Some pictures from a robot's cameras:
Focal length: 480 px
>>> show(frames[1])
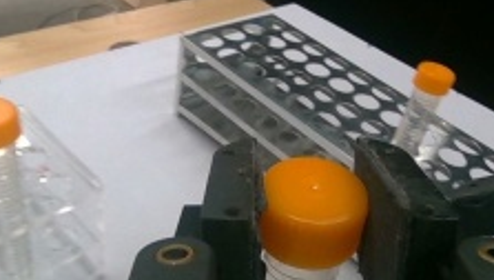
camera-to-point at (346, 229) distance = 94 millimetres
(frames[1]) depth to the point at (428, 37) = 1168 millimetres
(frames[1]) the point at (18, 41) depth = 502 millimetres
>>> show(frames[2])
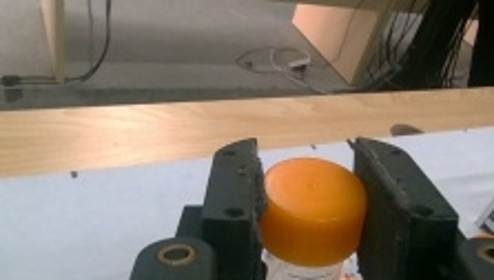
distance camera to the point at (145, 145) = 402 millimetres
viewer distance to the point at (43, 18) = 1892 millimetres
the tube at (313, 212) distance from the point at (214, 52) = 1935 millimetres
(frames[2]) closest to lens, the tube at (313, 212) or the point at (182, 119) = The tube at (313, 212)
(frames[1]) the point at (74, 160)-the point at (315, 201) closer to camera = The point at (315, 201)
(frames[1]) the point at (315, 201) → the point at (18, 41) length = 487 millimetres
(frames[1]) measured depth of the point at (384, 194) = 88 millimetres
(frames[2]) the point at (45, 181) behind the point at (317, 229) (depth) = 228 millimetres
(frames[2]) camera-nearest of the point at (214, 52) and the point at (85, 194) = The point at (85, 194)
